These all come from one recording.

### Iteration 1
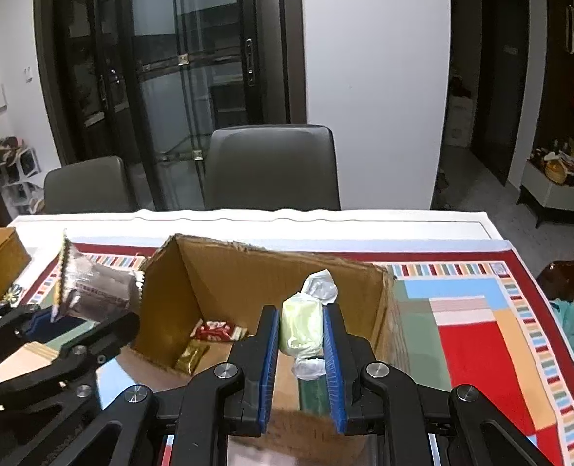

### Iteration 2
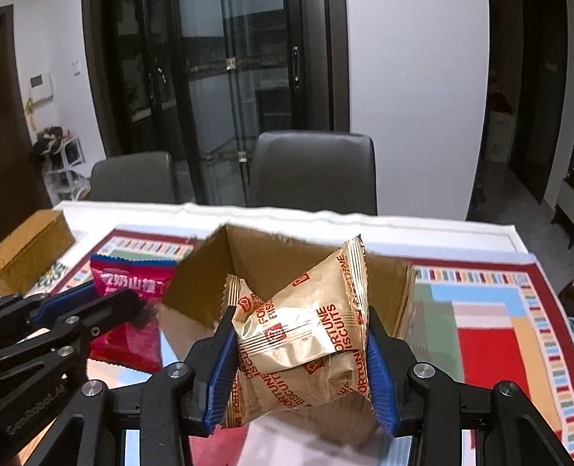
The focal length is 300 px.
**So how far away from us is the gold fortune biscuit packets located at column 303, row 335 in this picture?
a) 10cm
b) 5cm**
a)

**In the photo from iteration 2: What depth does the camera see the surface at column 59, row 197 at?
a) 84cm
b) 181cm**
b)

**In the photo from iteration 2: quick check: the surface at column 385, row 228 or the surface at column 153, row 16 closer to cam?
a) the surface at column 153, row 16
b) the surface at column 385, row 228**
b)

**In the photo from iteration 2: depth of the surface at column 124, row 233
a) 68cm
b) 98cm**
a)

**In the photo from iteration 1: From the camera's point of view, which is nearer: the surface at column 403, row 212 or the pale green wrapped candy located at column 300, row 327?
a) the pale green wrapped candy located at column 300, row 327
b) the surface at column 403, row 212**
a)

